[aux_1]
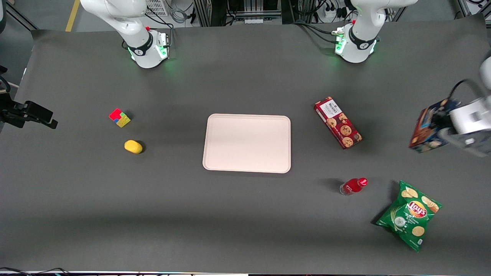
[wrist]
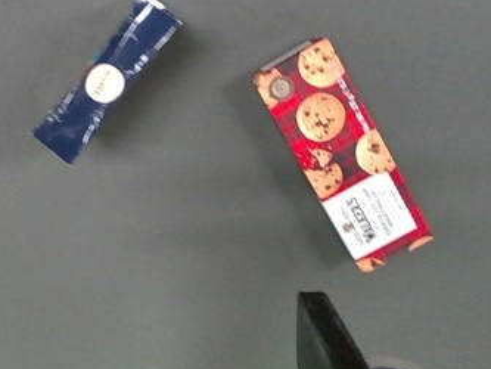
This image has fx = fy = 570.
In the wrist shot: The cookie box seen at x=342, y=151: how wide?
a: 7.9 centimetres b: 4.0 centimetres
a: 7.9 centimetres
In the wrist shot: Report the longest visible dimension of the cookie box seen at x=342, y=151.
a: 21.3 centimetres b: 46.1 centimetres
a: 21.3 centimetres
